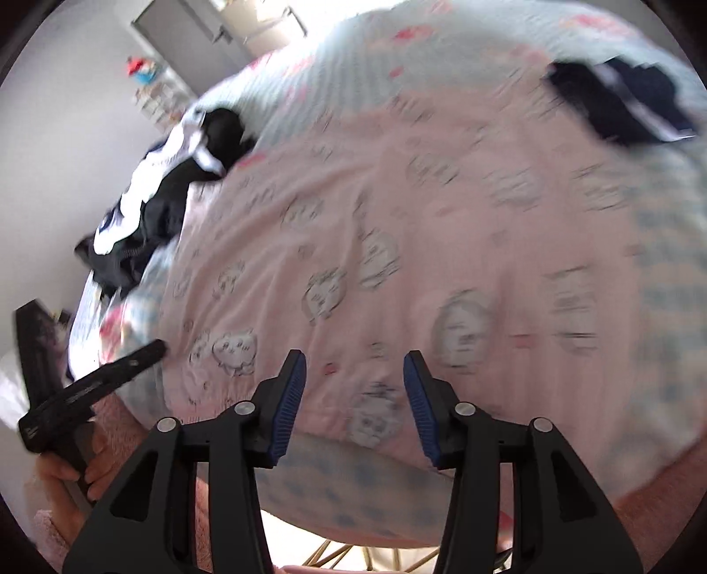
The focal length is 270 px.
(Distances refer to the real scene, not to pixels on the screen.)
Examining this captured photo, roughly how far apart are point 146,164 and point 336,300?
528mm

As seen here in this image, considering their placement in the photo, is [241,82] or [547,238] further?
[241,82]

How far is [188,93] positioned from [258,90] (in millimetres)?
2418

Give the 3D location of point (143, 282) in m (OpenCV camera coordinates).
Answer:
(-0.366, -0.014, 0.379)

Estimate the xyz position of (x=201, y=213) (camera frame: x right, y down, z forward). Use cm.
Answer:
(-23.8, -12.3, 37.6)

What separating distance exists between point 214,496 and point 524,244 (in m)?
0.20

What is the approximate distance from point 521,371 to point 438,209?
0.14 metres

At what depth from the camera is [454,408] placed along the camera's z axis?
77 mm

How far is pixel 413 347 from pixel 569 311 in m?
0.10

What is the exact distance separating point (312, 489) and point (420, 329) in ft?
0.45

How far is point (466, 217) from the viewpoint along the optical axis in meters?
0.19

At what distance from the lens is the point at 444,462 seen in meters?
0.07

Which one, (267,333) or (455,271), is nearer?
(455,271)

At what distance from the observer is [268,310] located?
22.6 centimetres

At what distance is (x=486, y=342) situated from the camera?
144mm

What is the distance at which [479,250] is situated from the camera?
0.17 m

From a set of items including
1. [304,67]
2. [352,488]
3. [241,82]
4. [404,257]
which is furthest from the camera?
[241,82]

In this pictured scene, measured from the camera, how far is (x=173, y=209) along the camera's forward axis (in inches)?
14.16

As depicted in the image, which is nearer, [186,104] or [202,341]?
[202,341]

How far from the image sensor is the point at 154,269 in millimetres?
387

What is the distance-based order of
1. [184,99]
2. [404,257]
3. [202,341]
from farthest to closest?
[184,99] > [202,341] > [404,257]

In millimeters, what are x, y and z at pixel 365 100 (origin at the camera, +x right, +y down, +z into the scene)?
(23, -307, 364)

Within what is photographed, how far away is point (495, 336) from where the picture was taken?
14.3cm
